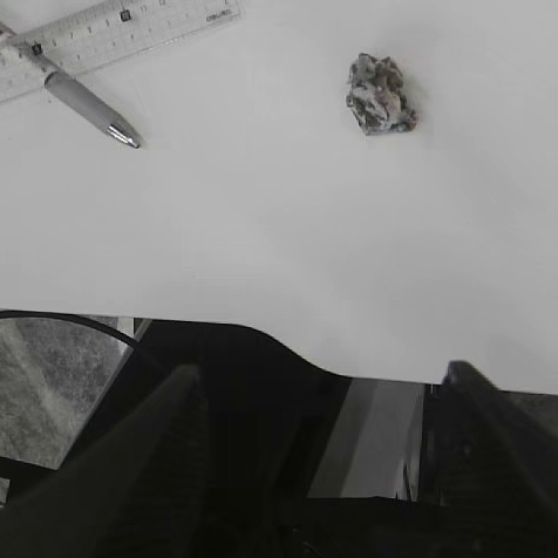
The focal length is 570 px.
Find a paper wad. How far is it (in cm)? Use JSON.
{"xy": [381, 94], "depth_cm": 24.3}
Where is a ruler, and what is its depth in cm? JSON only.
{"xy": [87, 42], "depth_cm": 29.1}
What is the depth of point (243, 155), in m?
0.29
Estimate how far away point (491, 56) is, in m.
0.26
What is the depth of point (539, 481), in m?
0.07
